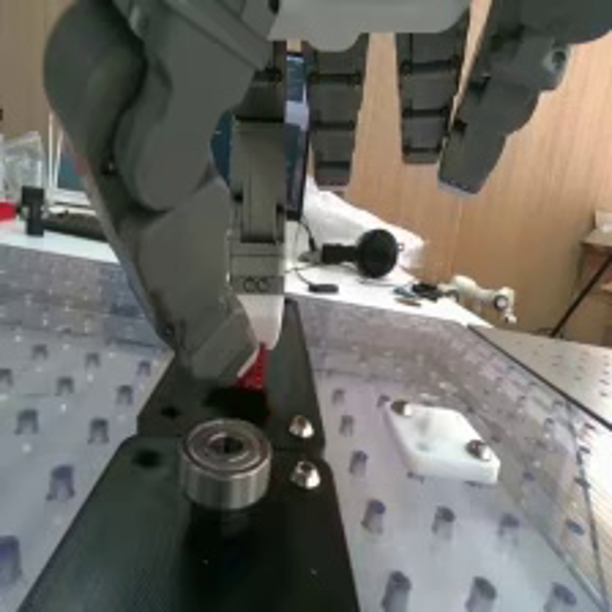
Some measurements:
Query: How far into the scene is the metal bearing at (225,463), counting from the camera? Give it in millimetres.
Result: Roughly 94 millimetres
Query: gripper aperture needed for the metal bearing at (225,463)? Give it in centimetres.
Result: Roughly 2.2 centimetres
